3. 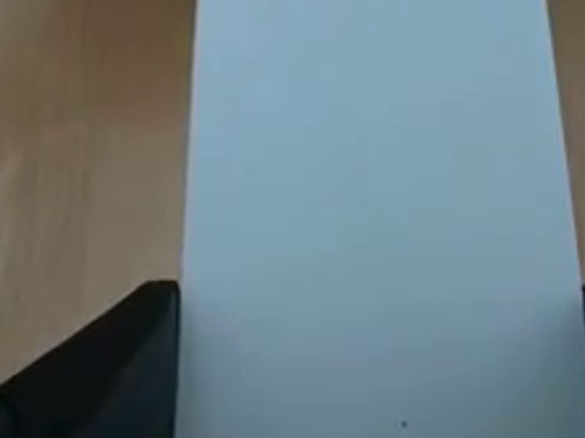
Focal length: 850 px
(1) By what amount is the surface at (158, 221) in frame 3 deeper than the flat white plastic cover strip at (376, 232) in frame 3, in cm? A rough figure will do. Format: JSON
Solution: {"result_cm": 7}
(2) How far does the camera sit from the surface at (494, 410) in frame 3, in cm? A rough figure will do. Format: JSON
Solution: {"result_cm": 10}
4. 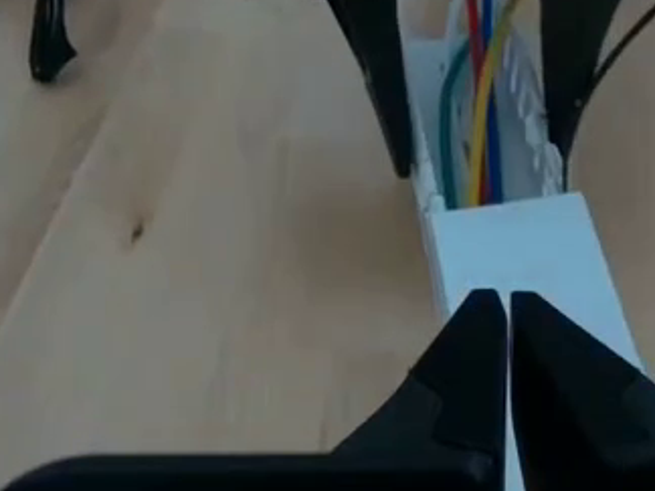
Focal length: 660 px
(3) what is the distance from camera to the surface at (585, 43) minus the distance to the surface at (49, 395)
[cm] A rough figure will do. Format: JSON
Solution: {"result_cm": -4}
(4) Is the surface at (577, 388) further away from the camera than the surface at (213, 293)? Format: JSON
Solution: {"result": false}
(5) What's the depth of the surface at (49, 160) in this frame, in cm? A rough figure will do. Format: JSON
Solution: {"result_cm": 31}
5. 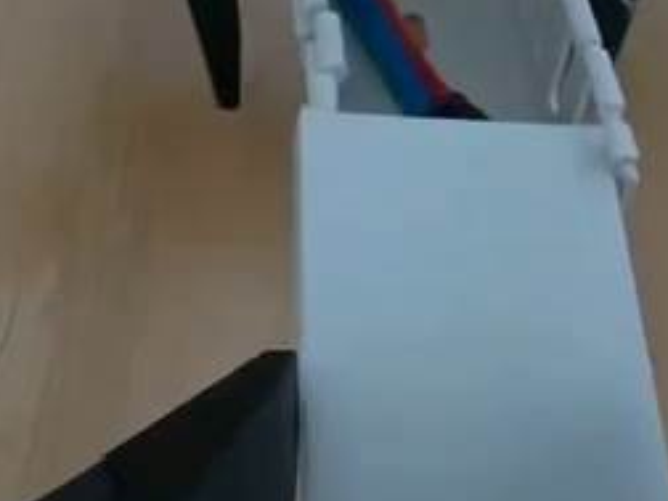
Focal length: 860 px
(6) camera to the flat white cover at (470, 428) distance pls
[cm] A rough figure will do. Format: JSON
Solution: {"result_cm": 10}
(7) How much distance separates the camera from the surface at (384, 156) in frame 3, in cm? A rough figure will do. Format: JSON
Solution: {"result_cm": 11}
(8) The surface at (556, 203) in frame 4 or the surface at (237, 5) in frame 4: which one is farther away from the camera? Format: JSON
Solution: {"result": "surface at (237, 5) in frame 4"}
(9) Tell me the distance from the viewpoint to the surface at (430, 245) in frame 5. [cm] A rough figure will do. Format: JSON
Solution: {"result_cm": 11}
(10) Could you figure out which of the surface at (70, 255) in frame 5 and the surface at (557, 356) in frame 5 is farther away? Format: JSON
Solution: {"result": "surface at (70, 255) in frame 5"}
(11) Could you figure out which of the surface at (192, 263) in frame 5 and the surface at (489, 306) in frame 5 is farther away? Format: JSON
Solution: {"result": "surface at (192, 263) in frame 5"}
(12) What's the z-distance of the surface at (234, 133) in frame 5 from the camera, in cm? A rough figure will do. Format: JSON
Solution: {"result_cm": 20}
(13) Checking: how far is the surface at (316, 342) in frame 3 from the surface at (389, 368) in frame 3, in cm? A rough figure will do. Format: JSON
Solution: {"result_cm": 1}
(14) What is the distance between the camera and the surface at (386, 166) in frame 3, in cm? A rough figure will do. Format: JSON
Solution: {"result_cm": 11}
